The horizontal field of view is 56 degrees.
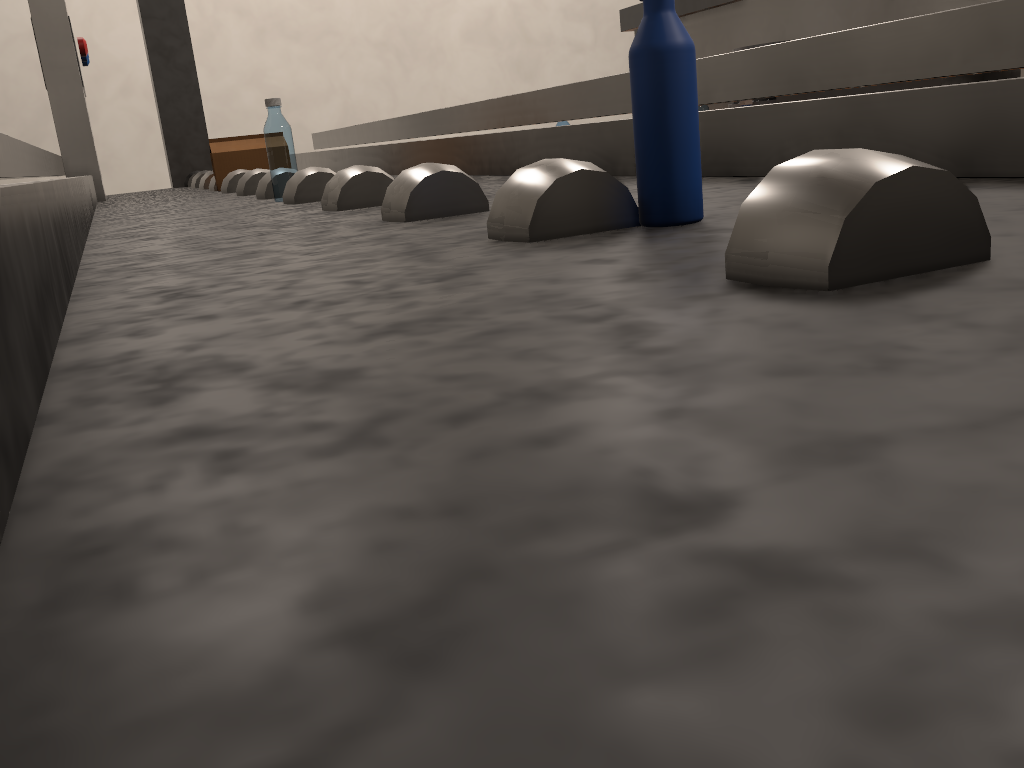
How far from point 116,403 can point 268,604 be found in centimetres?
24.5

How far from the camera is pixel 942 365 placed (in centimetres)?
35.5

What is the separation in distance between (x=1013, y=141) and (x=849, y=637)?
3.162 feet

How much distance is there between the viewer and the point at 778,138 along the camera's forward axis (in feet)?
4.328

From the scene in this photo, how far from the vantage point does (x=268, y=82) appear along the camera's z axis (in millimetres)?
7894

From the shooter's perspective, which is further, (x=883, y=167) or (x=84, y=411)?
(x=883, y=167)

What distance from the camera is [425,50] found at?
833.7 cm

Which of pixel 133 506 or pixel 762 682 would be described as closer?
pixel 762 682

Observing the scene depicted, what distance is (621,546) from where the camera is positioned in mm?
232

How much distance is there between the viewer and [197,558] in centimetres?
25.2

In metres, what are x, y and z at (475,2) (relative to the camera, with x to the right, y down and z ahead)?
(-0.322, -3.365, 8.422)

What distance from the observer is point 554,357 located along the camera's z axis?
430 millimetres

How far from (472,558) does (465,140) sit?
231.3 centimetres

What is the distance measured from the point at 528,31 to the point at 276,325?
8677 mm

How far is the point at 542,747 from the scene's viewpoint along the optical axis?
160mm

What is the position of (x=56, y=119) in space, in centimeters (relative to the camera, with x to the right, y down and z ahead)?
(-166.9, -96.9, 349.7)

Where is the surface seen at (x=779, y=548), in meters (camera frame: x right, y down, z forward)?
(0.062, 0.038, 0.223)

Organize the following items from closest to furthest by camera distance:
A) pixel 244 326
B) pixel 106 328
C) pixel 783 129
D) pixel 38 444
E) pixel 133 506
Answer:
pixel 133 506 < pixel 38 444 < pixel 244 326 < pixel 106 328 < pixel 783 129

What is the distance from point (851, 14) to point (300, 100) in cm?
622.5

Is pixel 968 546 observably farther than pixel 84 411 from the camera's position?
No

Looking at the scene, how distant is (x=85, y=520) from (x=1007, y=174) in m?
0.992

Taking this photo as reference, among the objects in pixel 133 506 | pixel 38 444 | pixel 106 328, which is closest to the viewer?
pixel 133 506

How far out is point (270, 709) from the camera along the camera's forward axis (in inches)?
7.06
